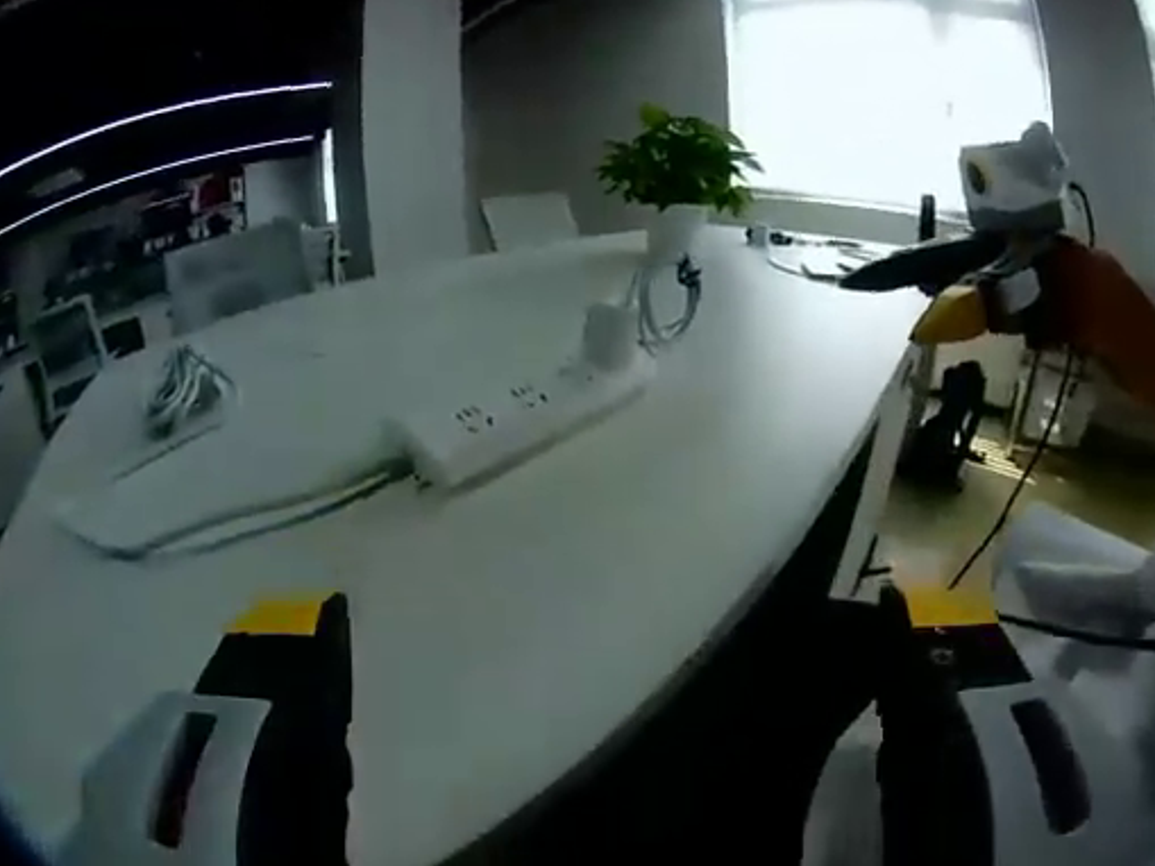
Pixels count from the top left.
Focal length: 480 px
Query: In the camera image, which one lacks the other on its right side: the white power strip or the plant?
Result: the plant
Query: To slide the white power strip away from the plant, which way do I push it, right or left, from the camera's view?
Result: left
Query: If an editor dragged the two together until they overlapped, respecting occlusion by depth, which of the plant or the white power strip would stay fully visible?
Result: the white power strip
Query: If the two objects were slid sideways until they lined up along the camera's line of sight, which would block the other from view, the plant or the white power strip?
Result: the white power strip
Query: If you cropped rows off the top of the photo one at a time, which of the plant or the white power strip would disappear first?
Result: the plant
